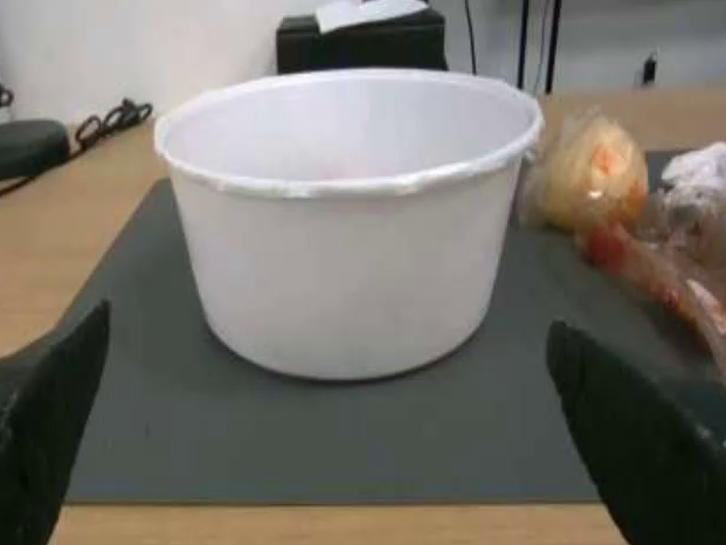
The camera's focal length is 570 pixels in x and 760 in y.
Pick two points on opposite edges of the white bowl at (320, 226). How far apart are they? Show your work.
Real size: about 17.2 cm
Edges: (185, 236), (510, 214)
Size in pixels = sqrt((510 - 185)^2 + (236 - 214)^2) = 326 px
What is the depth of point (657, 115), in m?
0.67
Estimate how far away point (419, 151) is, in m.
0.42
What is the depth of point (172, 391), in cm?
31.7
